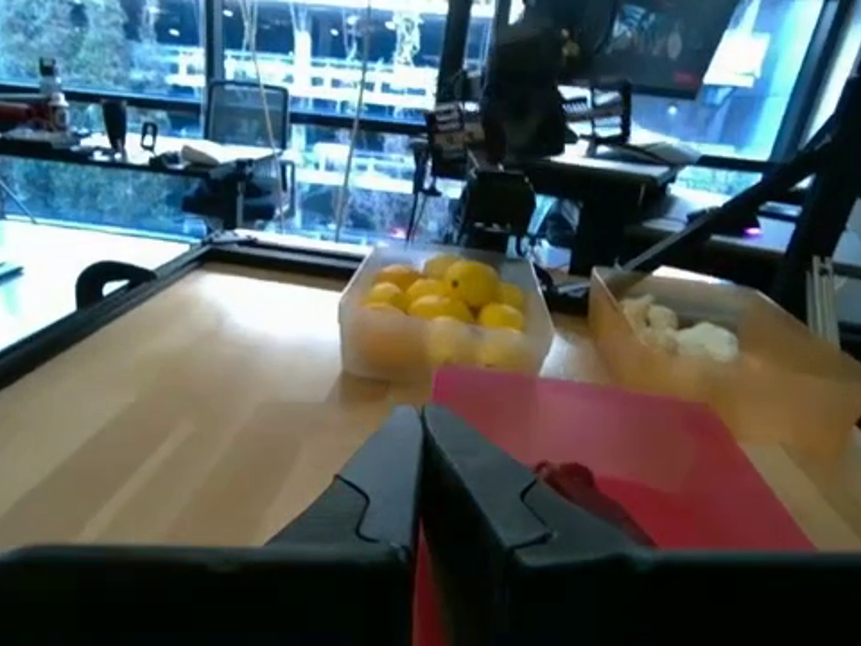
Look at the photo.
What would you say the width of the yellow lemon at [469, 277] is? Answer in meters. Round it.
~0.06 m.
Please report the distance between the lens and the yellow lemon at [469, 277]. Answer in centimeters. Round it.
~60 cm.
